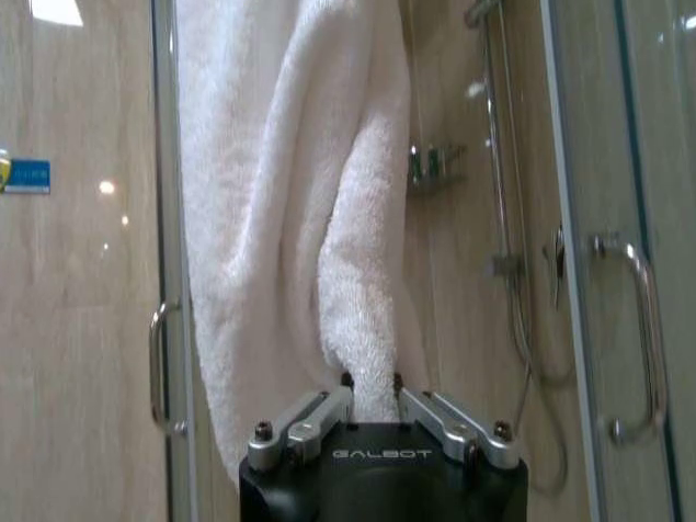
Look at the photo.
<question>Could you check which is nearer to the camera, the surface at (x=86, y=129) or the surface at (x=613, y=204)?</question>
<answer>The surface at (x=613, y=204).</answer>
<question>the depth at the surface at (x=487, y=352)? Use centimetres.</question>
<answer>Roughly 104.5 cm.</answer>
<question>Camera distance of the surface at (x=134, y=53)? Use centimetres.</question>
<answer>Roughly 97.7 cm.</answer>
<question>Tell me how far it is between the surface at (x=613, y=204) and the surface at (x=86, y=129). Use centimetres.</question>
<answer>Roughly 111.5 cm.</answer>
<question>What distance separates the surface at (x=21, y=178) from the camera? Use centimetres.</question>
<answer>Roughly 86.0 cm.</answer>
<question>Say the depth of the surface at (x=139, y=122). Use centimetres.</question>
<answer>Roughly 96.7 cm.</answer>
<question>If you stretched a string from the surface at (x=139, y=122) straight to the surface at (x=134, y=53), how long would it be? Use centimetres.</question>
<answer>Roughly 14.5 cm.</answer>
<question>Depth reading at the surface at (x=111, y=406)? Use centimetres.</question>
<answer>Roughly 88.1 cm.</answer>
